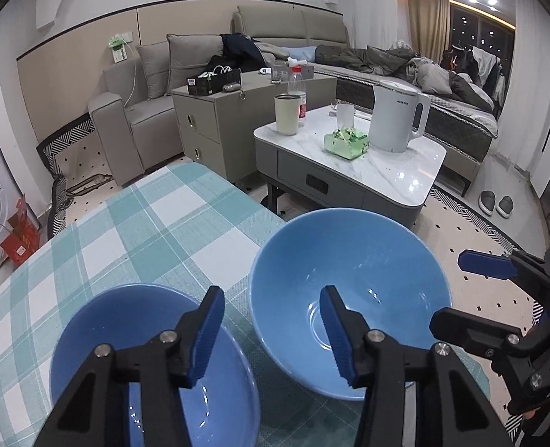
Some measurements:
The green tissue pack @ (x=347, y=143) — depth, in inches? Around 23.6 in.
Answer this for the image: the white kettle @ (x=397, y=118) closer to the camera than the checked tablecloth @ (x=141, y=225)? No.
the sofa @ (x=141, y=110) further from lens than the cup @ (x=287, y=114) Yes.
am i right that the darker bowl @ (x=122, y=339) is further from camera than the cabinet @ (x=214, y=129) No.
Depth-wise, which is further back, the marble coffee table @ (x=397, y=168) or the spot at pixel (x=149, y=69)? The spot at pixel (x=149, y=69).
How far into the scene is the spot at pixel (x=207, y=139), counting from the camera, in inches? Around 34.3 in.
